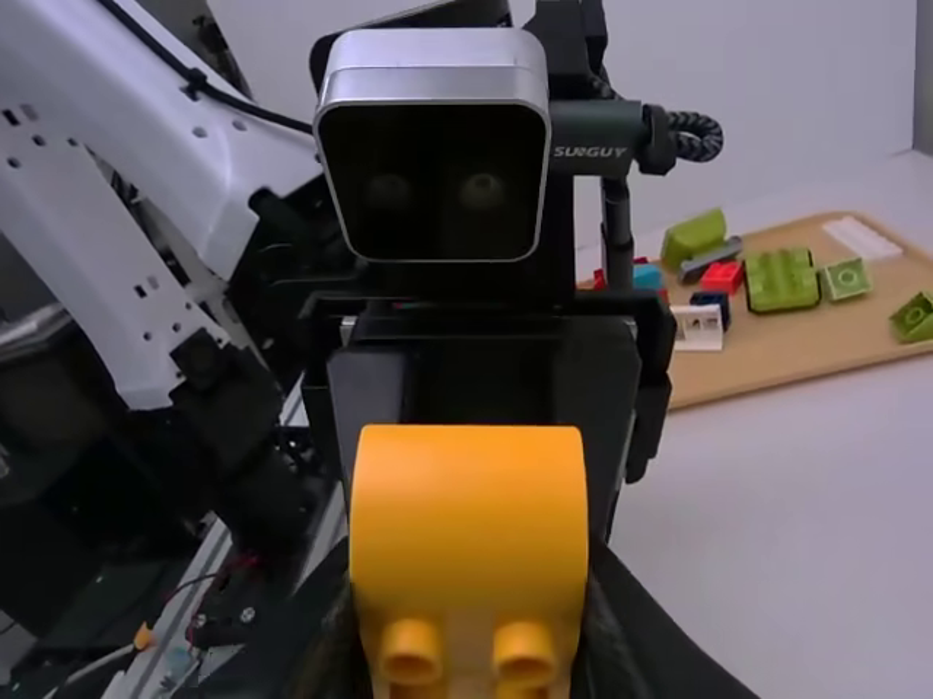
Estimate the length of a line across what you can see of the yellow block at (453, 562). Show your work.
True span ≈ 3.1 cm
Opposite edges: (350, 562), (586, 562)
Span in the image = 586 - 350 = 236 px
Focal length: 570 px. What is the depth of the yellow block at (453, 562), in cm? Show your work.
Depth = focal length * true span / span in the image = 570 * 3.1 / 236 = 7.5 cm
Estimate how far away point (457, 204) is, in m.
0.11
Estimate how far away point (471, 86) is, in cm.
9.6
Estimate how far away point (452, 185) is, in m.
0.11
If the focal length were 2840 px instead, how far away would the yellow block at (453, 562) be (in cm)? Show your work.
Depth = focal length * true span / span in the image = 2840 * 3.1 / 236 = 37.3 cm
